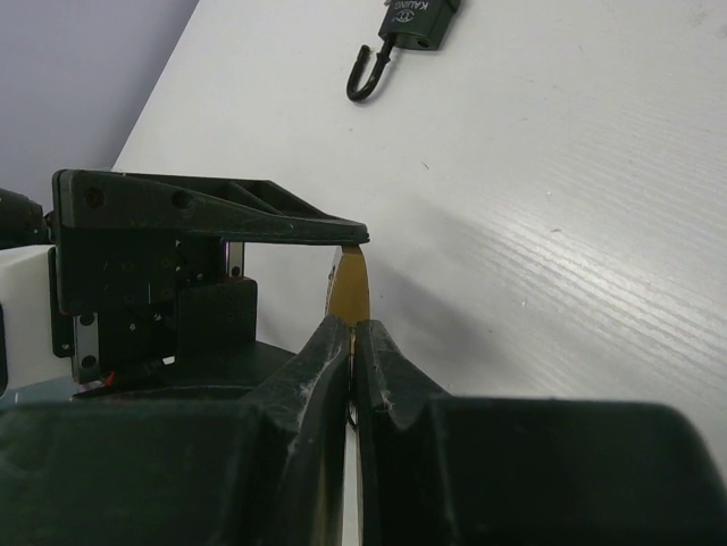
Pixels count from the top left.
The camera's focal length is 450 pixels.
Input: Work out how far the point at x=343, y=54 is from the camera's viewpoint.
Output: 41.4 cm.
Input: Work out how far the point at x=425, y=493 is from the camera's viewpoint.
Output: 3.1 cm.
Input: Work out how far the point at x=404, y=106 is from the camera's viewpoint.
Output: 35.5 cm.
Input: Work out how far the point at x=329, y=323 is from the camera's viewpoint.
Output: 13.3 cm.
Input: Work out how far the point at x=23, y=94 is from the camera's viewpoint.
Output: 58.3 cm.
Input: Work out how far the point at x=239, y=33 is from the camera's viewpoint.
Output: 54.0 cm.
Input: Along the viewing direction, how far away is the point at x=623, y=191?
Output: 24.6 cm.
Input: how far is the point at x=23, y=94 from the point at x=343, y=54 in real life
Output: 46.3 cm.
